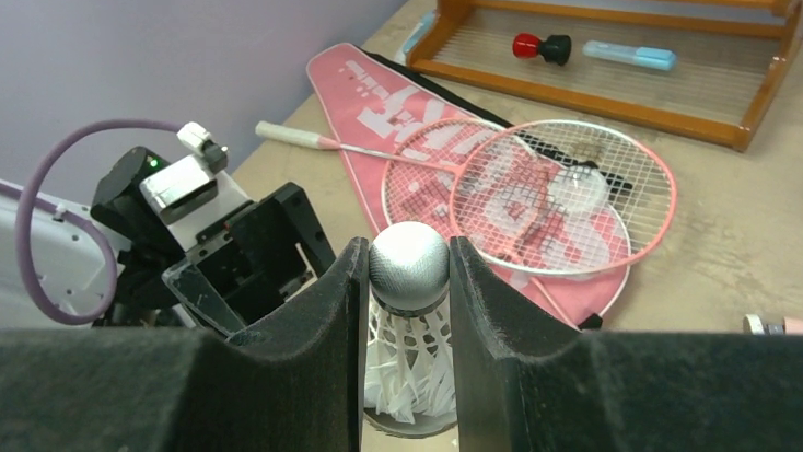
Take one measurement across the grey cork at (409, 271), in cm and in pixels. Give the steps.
True size ≈ 2.7 cm
Edges: (409, 221), (409, 311)
Size in the image = 311 − 221 = 90 px
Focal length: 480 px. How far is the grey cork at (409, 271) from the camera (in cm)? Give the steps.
Depth = focal length × true size / size in the image = 480 × 2.7 / 90 = 14.4 cm
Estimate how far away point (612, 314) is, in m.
0.45
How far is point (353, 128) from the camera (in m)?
0.74
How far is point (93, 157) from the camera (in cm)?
69.4
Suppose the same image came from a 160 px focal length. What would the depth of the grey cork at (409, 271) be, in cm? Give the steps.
Depth = focal length × true size / size in the image = 160 × 2.7 / 90 = 4.8 cm
